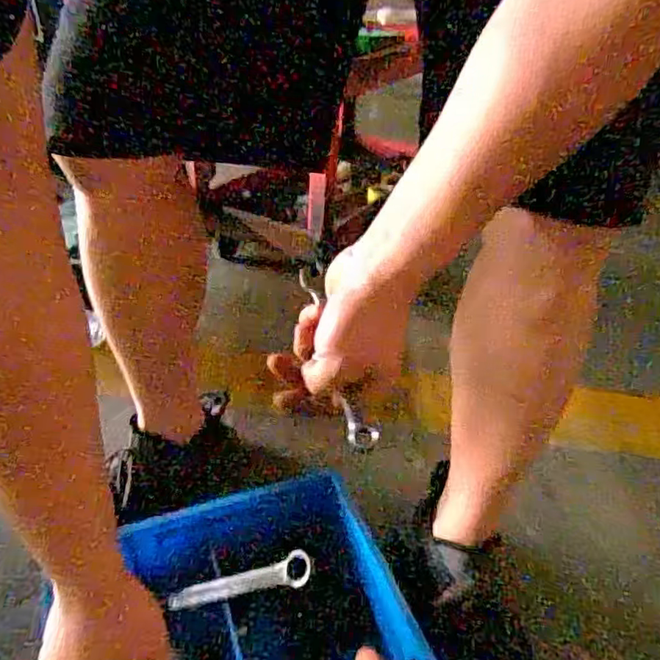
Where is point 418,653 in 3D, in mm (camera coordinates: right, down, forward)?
(78, 284, 505)

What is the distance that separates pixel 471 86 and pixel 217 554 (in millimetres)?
487

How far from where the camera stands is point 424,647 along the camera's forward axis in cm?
50.4

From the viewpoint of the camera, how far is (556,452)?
0.472 meters

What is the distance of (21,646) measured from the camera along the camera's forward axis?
0.836 metres

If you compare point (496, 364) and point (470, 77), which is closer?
point (470, 77)

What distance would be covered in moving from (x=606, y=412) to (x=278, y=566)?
0.315 metres

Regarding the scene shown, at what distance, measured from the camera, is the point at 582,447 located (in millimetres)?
452

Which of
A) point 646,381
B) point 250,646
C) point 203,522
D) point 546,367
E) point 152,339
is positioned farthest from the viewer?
point 152,339

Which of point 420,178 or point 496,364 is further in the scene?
point 496,364

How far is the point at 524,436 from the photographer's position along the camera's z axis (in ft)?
1.604

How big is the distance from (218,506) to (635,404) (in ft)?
1.350

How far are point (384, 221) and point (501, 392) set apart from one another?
0.205 meters

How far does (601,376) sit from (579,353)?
22mm

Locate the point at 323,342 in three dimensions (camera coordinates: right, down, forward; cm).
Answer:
(-0.5, 0.8, 37.3)

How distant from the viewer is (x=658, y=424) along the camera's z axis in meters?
0.395

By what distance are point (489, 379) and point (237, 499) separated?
0.299 metres

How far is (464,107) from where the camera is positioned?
13.79 inches

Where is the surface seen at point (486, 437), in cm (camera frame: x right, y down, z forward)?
(13.9, 9.6, 51.3)

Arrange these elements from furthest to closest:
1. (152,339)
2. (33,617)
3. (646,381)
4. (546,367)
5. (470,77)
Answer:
(33,617) → (152,339) → (546,367) → (646,381) → (470,77)

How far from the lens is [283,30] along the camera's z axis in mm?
471

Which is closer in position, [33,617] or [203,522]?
[203,522]

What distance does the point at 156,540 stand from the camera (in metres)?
0.569
